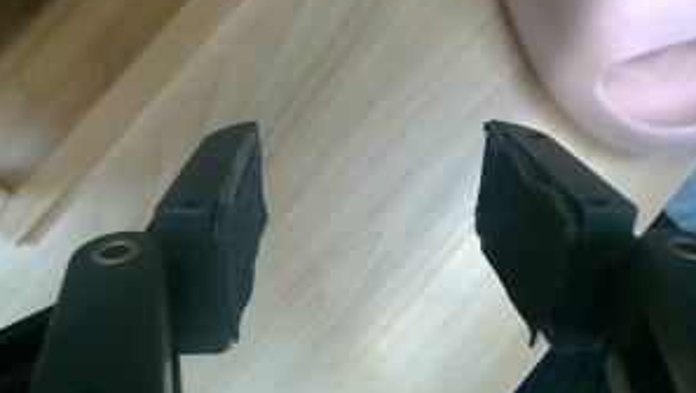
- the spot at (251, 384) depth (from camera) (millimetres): 299
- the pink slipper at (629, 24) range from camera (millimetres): 254
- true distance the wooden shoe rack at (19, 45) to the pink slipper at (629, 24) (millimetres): 330
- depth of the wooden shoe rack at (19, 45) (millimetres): 282
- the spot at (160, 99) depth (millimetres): 291
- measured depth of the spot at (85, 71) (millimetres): 285
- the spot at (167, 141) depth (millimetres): 292
